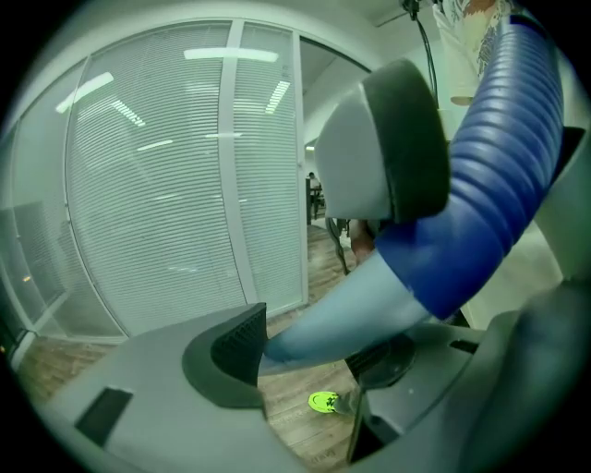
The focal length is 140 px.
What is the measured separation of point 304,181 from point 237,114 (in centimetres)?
61.7

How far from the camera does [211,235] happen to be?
79.0 cm

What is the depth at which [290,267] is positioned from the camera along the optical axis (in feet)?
3.671

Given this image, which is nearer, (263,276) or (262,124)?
(262,124)

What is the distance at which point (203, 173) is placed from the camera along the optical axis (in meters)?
0.675

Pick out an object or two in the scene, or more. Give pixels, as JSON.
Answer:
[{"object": "grip", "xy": [503, 176]}]

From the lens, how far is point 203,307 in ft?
2.884

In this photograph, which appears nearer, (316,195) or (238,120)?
(238,120)

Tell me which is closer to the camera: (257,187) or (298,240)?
(257,187)

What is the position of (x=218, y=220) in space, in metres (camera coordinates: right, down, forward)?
(-0.499, -0.104, 0.787)

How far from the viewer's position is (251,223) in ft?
2.892

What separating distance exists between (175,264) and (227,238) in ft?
1.307

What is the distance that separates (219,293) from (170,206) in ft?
2.221

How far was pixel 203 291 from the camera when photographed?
33.69 inches

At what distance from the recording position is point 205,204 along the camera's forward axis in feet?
2.392

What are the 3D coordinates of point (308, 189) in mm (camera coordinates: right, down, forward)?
(264, -1306, 3722)

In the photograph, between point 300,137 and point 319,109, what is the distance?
2.642 meters

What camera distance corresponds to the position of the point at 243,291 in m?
0.986
